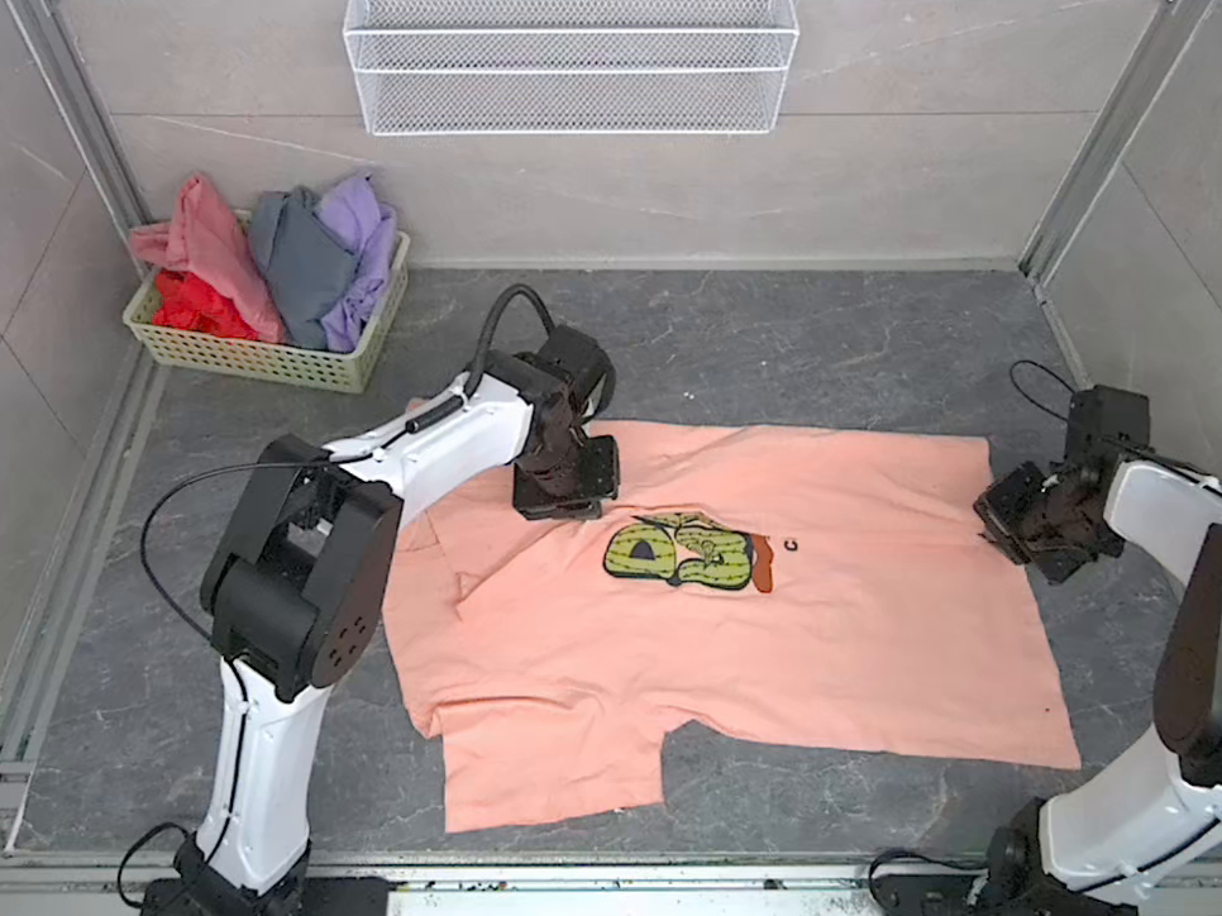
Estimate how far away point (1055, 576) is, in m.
0.848
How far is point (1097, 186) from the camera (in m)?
1.134
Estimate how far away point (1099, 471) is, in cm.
71.5
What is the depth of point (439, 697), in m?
0.870
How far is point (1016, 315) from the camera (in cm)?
119.4
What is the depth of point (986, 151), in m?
1.122
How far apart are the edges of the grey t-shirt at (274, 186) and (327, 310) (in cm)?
18.3
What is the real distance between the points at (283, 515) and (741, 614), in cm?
52.1
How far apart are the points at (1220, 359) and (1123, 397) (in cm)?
26.9
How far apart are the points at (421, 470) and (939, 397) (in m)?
0.745
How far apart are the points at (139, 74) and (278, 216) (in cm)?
21.5
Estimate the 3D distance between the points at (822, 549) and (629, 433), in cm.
24.5
